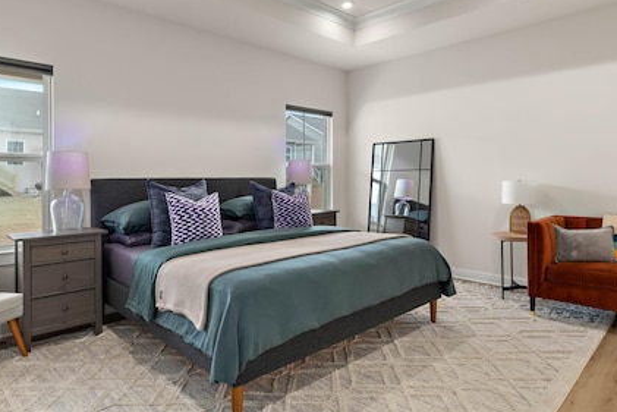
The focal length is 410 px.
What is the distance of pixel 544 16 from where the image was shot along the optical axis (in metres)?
3.93

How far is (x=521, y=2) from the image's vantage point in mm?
3563

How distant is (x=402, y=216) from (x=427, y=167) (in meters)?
0.70

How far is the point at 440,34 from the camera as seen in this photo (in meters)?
4.37

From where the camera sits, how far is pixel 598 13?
374 cm

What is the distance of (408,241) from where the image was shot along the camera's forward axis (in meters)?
3.32

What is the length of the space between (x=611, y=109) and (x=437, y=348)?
9.20 feet

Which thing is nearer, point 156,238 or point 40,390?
point 40,390

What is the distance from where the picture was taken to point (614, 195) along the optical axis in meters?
3.78

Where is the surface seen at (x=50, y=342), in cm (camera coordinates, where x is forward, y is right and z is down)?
(314, -188, 98)

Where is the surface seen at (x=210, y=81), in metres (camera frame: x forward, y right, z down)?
(4.43, -1.06, -1.36)

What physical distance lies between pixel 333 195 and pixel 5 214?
380cm

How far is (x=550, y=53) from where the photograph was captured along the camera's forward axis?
4053mm

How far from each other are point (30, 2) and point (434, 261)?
3.84 m

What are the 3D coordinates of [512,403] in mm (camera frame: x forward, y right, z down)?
(2301, 1108, 1064)

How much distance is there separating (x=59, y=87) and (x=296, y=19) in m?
2.27

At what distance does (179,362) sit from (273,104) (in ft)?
10.5

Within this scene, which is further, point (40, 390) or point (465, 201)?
point (465, 201)

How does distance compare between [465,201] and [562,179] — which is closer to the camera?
[562,179]

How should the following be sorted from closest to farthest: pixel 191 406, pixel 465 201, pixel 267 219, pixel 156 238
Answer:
pixel 191 406
pixel 156 238
pixel 267 219
pixel 465 201

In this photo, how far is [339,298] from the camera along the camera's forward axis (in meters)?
2.55

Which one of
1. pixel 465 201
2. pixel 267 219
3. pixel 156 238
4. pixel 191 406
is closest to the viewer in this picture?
pixel 191 406

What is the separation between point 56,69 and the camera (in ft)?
11.2
